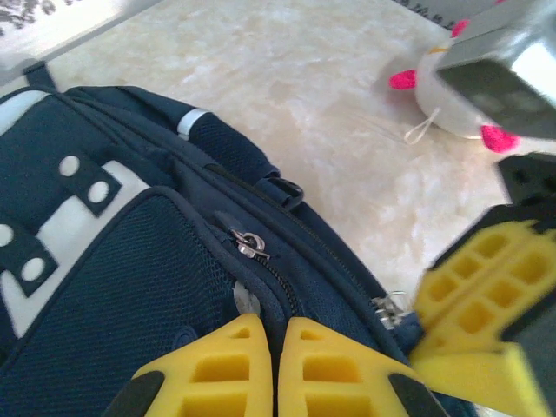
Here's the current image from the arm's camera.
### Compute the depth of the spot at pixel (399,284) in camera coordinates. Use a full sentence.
The camera sees the spot at pixel (399,284) at a depth of 29.5cm.

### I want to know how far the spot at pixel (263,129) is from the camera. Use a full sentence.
The spot at pixel (263,129) sits 36.2cm from the camera.

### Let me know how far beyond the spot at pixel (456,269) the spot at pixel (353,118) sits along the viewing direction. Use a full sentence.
The depth of the spot at pixel (353,118) exceeds that of the spot at pixel (456,269) by 24.5cm.

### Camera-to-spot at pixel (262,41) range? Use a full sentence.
The distance between the lens and the spot at pixel (262,41) is 42.5cm.

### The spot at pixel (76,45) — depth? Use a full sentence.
The depth of the spot at pixel (76,45) is 40.1cm.

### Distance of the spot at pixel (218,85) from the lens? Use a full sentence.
From the lens, the spot at pixel (218,85) is about 38.6cm away.

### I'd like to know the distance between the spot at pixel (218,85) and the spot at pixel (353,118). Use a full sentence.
In the real scene, the spot at pixel (218,85) and the spot at pixel (353,118) are separated by 15.6cm, point to point.

